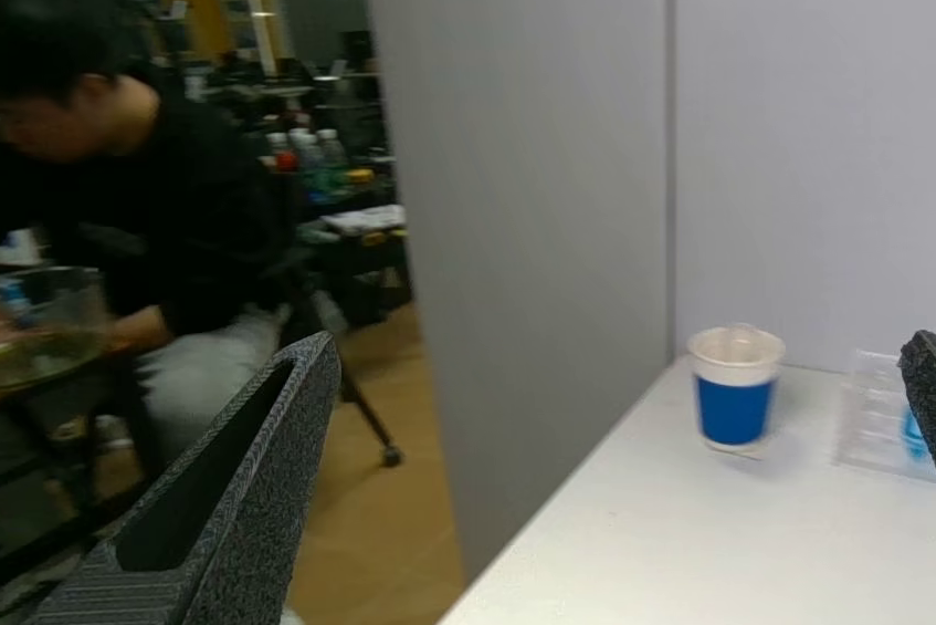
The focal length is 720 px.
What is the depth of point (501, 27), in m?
0.791
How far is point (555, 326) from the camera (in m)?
0.966
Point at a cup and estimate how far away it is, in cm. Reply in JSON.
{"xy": [737, 353], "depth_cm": 63.7}
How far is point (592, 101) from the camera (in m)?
0.778
